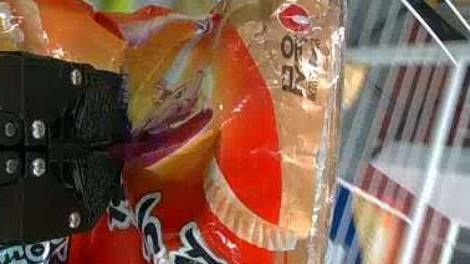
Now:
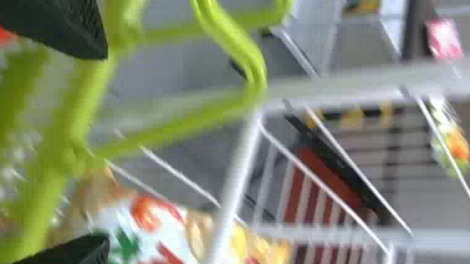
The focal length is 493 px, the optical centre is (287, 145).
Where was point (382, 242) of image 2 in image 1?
[451, 55]
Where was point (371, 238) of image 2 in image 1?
[441, 53]
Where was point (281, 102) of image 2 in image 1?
out of view
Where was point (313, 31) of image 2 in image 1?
out of view
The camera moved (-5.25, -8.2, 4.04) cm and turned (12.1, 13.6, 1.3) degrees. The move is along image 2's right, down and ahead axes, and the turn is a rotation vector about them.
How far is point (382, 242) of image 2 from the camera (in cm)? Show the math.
In image 1: (451, 55)
Lens distortion: small
With the camera's turn undone = (451, 55) rotated by (-12.1, -13.6, -1.3) degrees = (326, 160)
Parallax in y = 160 - 242 = -82 px
Pixels from centre = 160 - 145 = 15 px
Depth = (focal length × move down - pixels from centre × move ahead) / parallax = (493 × (-8.2) - 15 × 4.04) / (-82) = (-4042.6 - 60.6) / (-82) = -4103.2 / (-82) = 50.0 cm
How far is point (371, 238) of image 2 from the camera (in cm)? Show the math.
In image 1: (441, 53)
Lens distortion: small
With the camera's turn undone = (441, 53) rotated by (-12.1, -13.6, -1.3) degrees = (317, 158)
Parallax in y = 158 - 238 = -80 px
Pixels from centre = 158 - 145 = 13 px
Depth = (focal length × move down - pixels from centre × move ahead) / parallax = (493 × (-8.2) - 13 × 4.04) / (-80) = (-4042.6 - 52.52) / (-80) = -4095.12 / (-80) = 51.2 cm
